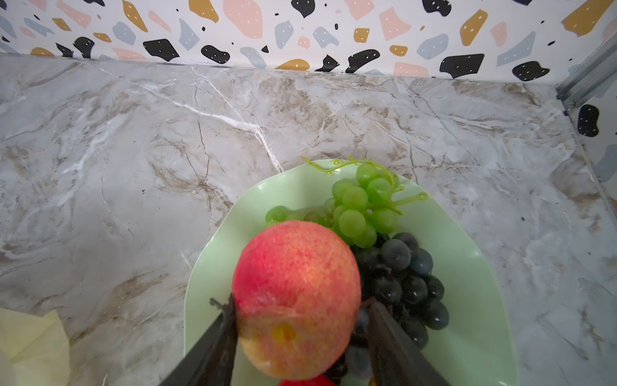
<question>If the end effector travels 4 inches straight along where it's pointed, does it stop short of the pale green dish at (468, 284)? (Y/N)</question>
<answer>N</answer>
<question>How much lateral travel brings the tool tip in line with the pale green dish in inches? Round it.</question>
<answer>Approximately 5 inches to the right.</answer>
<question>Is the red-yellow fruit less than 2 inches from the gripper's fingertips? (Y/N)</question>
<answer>Y</answer>
